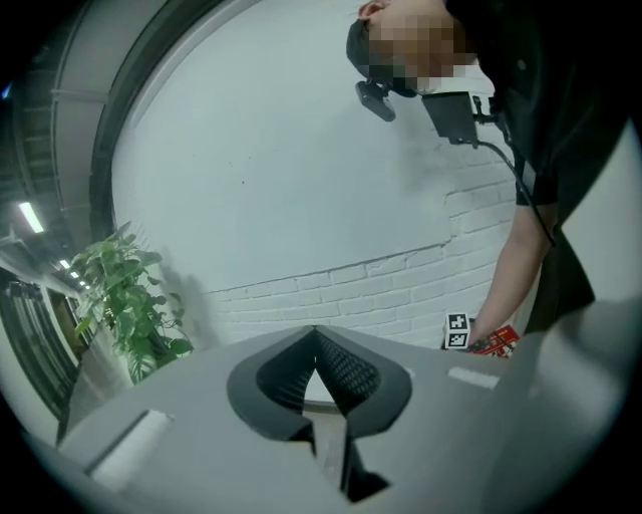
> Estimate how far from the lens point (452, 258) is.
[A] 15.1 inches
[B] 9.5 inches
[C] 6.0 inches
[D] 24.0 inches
[A] 15.1 inches
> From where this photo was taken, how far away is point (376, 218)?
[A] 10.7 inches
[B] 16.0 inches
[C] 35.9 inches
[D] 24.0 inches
[B] 16.0 inches
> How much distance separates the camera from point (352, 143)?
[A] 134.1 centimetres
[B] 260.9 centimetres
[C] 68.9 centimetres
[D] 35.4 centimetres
[D] 35.4 centimetres
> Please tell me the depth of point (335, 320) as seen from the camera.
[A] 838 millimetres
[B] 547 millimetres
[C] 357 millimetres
[B] 547 millimetres
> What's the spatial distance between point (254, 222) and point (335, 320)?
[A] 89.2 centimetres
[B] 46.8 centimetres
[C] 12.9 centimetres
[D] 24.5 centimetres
[B] 46.8 centimetres
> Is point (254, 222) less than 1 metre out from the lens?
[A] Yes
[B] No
[A] Yes
